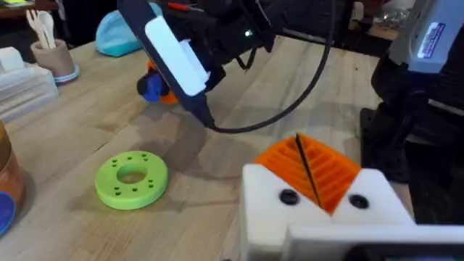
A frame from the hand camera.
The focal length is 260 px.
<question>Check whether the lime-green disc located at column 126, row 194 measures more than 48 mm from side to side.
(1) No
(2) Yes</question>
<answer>(2) Yes</answer>
